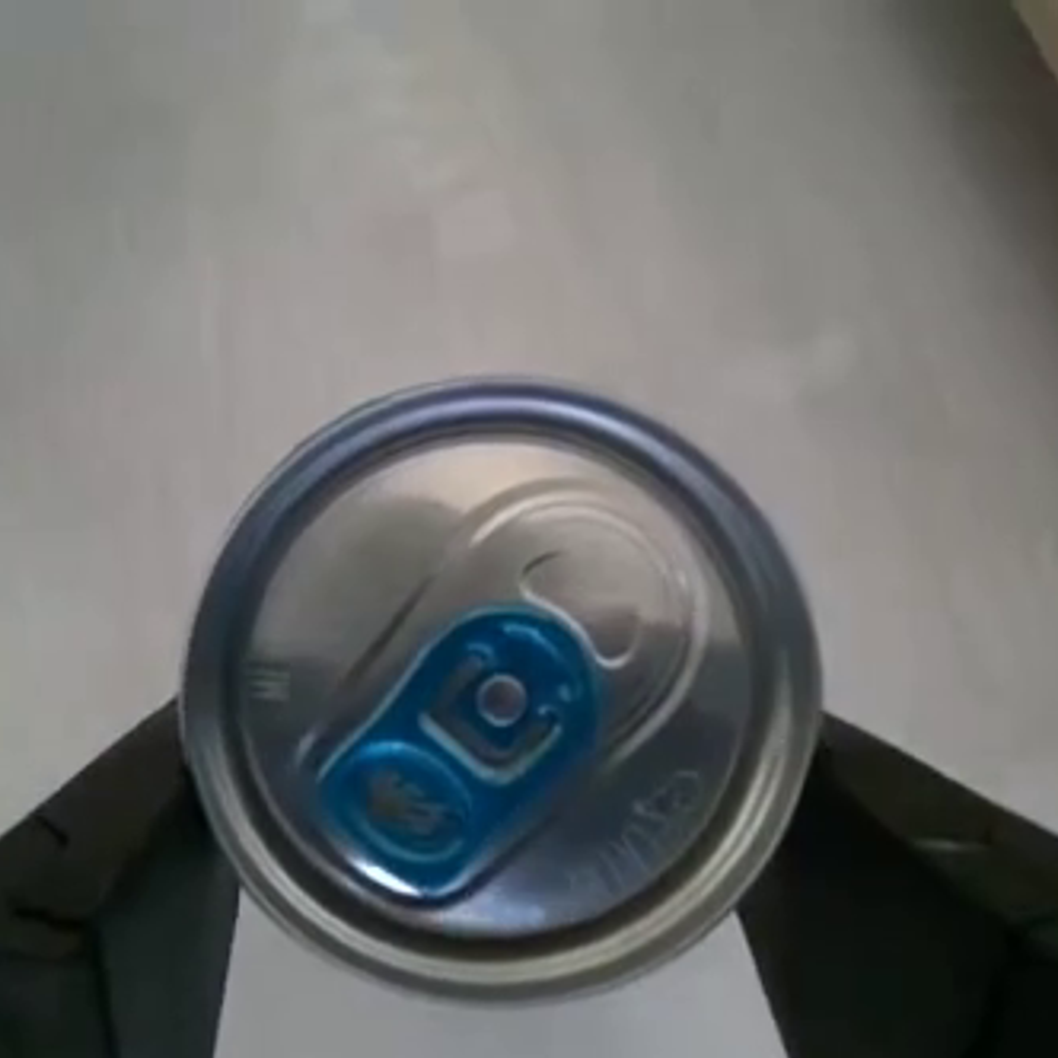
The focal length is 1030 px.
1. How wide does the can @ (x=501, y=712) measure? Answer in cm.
4.6cm
